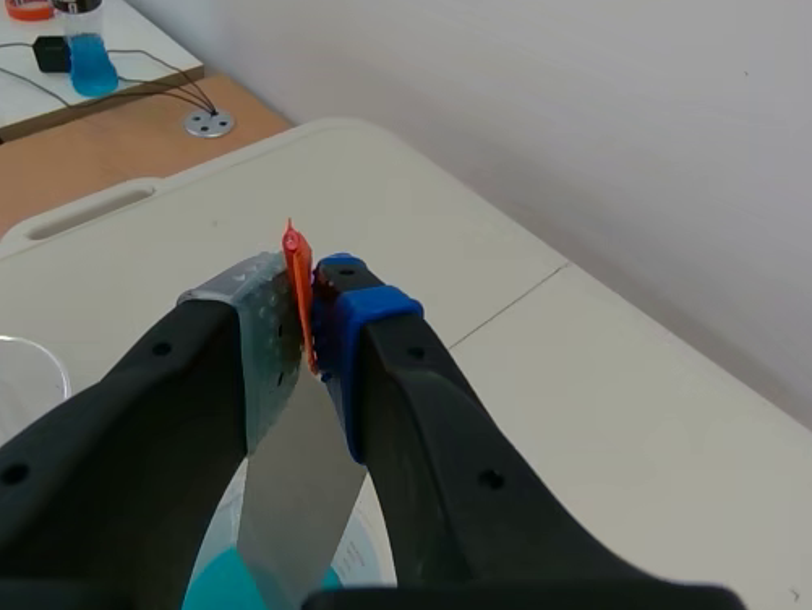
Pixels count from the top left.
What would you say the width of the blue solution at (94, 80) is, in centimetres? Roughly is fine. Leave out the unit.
6
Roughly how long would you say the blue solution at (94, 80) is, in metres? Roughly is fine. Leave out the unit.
0.09
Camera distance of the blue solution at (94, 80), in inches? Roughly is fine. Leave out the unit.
38
